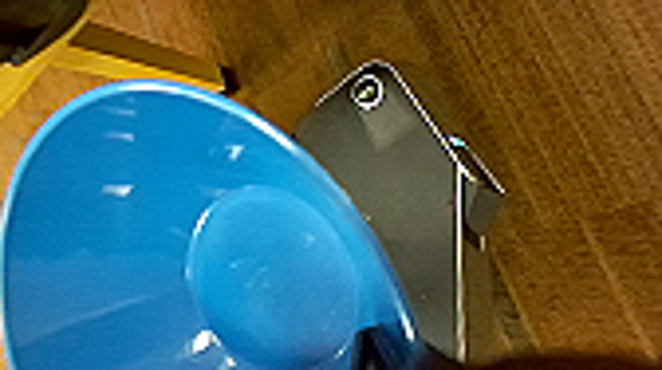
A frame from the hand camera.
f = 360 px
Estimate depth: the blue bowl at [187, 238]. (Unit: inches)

It's about 7.6 in away.

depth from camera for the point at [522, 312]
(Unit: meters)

Roughly 0.776 m from the viewpoint.

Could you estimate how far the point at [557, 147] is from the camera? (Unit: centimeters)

Somewhere near 72.1 cm.

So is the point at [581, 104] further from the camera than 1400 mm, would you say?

no

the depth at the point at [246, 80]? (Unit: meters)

Roughly 1.086 m.

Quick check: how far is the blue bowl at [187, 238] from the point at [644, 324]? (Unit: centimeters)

Close to 86.2 cm.

